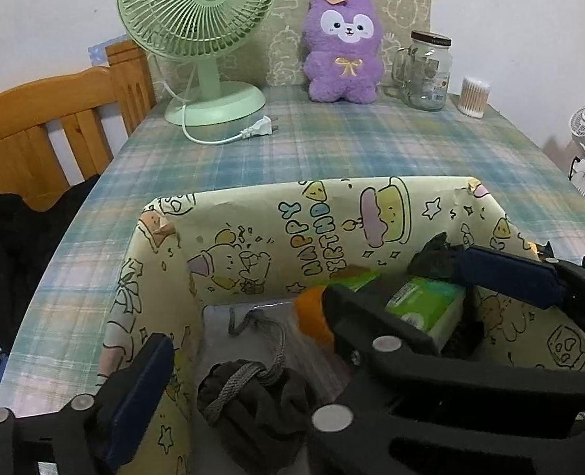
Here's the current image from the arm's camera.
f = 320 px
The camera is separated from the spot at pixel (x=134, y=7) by 27.7 cm.
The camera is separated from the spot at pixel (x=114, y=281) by 24.1 cm.
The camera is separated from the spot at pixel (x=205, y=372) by 17.8 cm.
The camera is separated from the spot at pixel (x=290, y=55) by 54.9 cm.
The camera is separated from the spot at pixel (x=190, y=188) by 33.6 cm.
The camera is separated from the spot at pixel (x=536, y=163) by 40.1 cm.
